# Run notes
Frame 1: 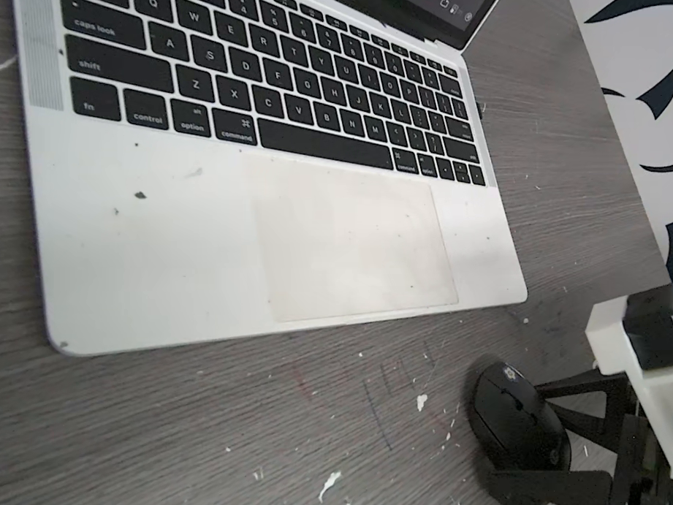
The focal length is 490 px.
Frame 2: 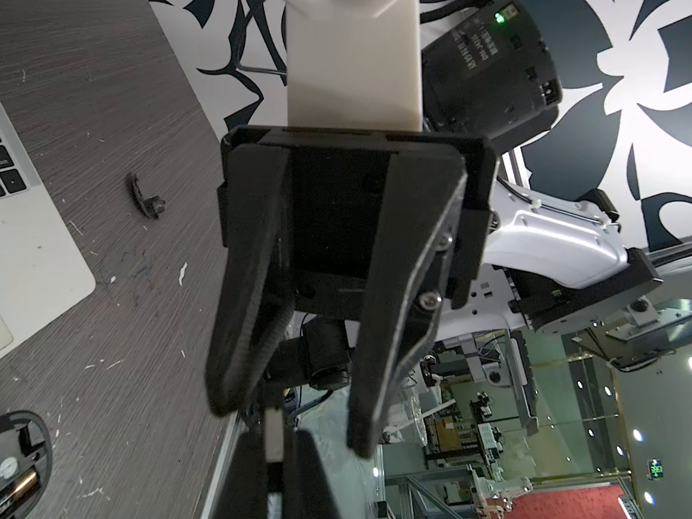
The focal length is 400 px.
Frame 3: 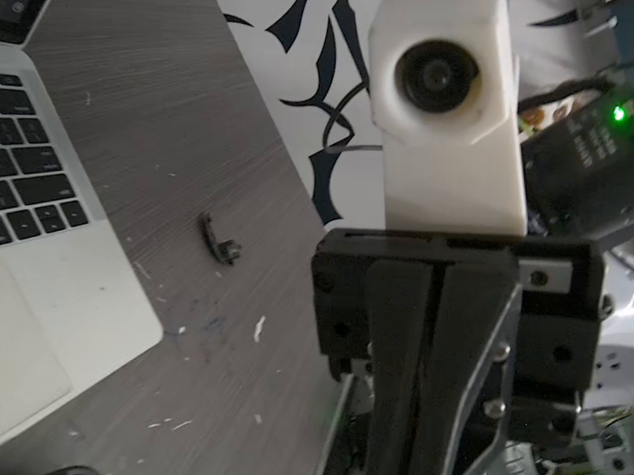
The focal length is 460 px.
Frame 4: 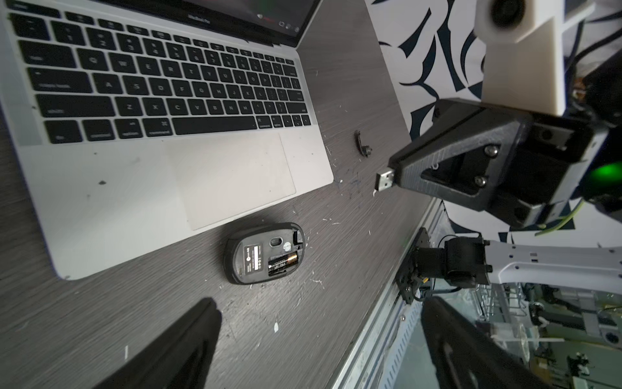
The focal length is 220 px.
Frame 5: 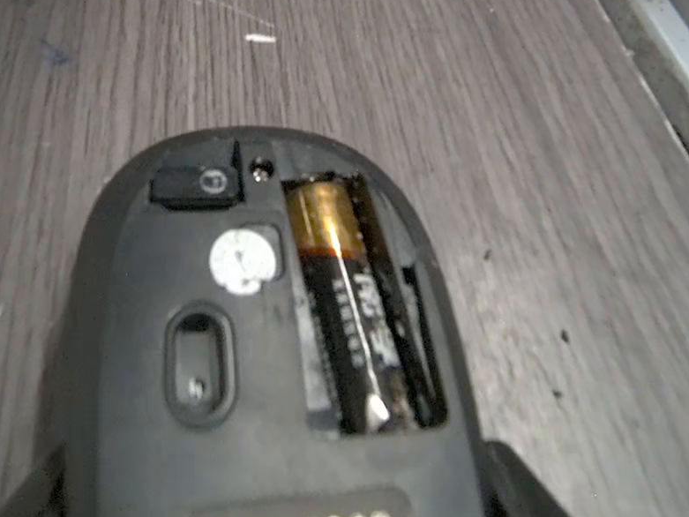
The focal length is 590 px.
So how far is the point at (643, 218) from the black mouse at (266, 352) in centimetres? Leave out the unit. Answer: 9.6
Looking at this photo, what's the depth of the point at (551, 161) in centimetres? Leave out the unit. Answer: 14.3
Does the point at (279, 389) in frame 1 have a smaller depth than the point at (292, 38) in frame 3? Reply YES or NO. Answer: YES
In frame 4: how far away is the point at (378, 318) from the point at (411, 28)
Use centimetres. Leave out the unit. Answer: 70.6
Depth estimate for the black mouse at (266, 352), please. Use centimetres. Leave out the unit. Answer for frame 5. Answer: 8.3
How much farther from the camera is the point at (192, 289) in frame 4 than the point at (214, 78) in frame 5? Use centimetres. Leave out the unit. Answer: 6.3
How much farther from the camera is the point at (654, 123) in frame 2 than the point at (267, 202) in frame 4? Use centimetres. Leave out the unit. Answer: 45.3
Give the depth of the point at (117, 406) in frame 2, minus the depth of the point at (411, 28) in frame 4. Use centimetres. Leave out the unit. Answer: -30.7
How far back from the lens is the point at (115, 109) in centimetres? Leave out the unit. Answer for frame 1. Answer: 24.0
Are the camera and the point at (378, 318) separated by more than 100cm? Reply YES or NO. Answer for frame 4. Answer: NO
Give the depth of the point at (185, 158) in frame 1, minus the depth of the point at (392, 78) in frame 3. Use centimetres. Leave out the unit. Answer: 13.2
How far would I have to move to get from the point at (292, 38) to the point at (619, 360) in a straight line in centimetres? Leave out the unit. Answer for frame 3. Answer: 60.3
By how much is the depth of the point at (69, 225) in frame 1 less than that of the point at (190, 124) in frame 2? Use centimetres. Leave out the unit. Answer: 36.5
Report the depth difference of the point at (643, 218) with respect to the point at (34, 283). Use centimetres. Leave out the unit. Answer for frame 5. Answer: 2.3
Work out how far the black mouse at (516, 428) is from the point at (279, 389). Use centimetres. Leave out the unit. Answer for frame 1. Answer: 15.8
